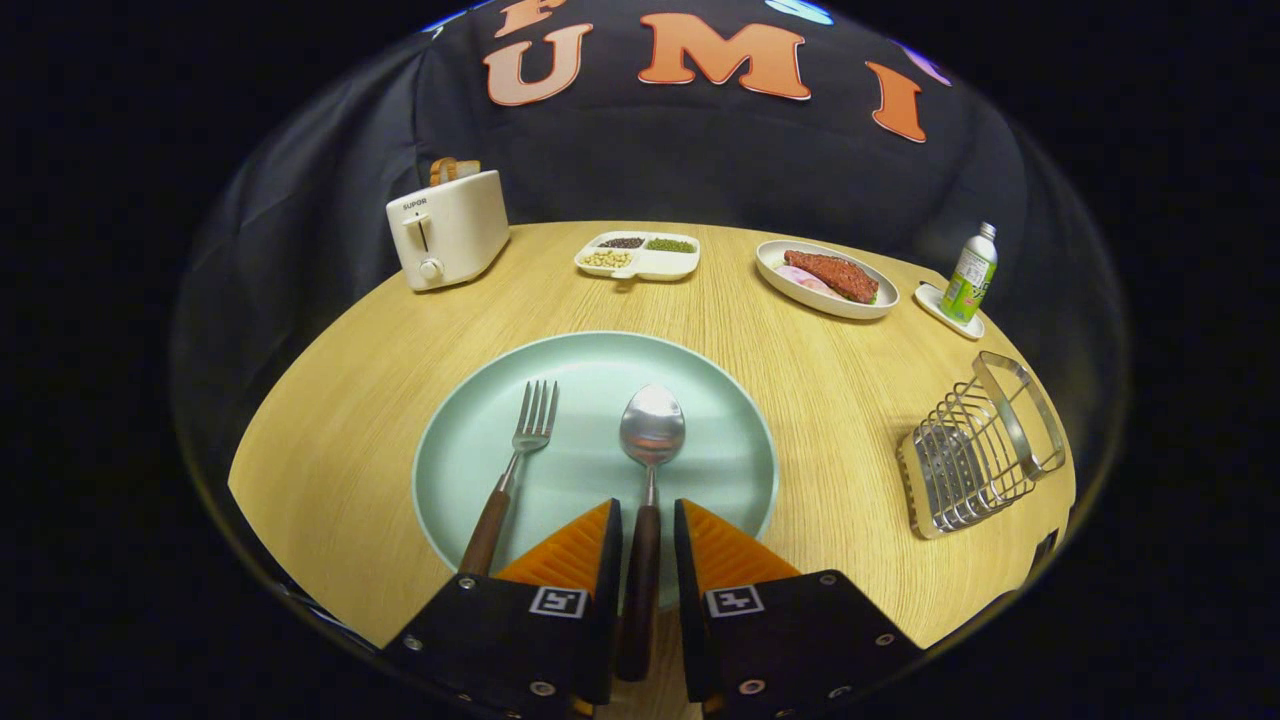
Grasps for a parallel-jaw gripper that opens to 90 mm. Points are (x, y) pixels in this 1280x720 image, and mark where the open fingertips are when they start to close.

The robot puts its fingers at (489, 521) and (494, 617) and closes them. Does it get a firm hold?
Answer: No

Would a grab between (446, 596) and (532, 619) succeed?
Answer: No

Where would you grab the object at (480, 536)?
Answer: [[480, 502], [535, 511]]

